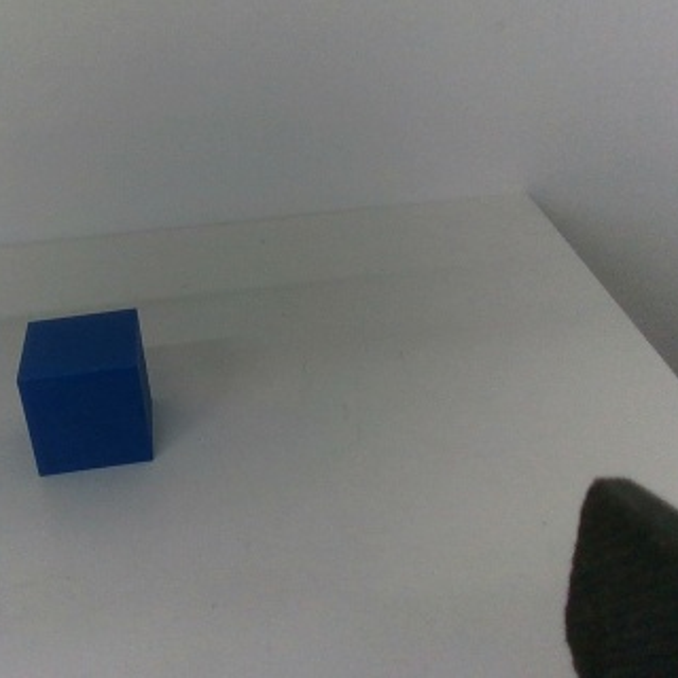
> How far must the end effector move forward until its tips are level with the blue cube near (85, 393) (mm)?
257mm.
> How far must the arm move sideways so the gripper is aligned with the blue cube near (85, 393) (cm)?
Left 6.6cm.
